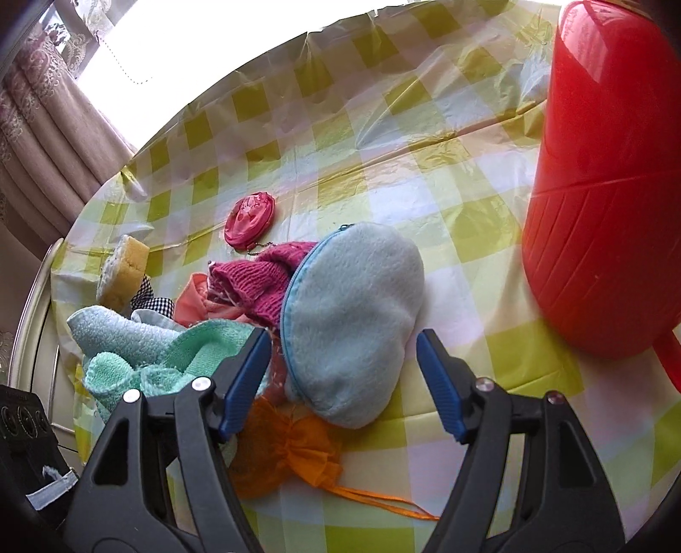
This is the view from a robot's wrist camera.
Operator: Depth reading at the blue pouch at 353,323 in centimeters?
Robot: around 12.5 centimetres
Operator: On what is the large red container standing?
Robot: On the checkered tablecloth
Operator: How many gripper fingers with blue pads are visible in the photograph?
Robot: There are two gripper fingers with blue pads.
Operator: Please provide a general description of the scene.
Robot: A table is covered with a shiny yellow-green, white and pink checkered cloth, on which a pile of soft items is gathered, including a light blue zippered pouch, green and pale blue cloths, pink knitted fabric and an orange drawstring bag. A large red container stands to the right, and curtains hang beside a bright window at the upper left. A black gripper reaches in from the bottom of the view.
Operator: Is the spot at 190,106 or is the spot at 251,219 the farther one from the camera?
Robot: the spot at 190,106
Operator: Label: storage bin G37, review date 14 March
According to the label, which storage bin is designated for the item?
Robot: Bin G37
